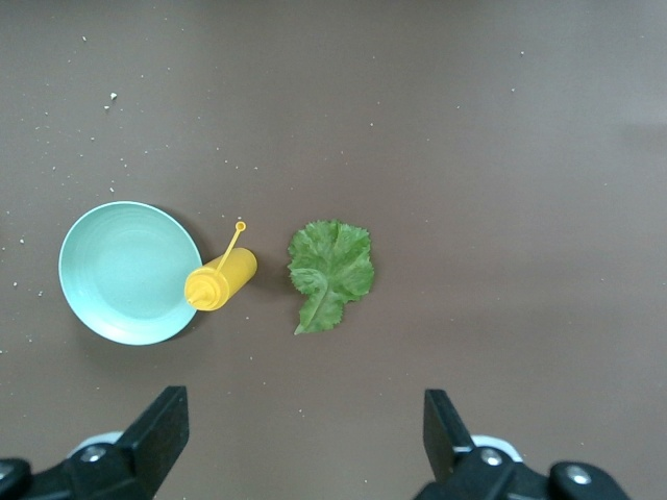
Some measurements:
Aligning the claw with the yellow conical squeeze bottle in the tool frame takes 111 millimetres left and 1 millimetre up.
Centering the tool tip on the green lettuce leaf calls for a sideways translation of 9 millimetres right.
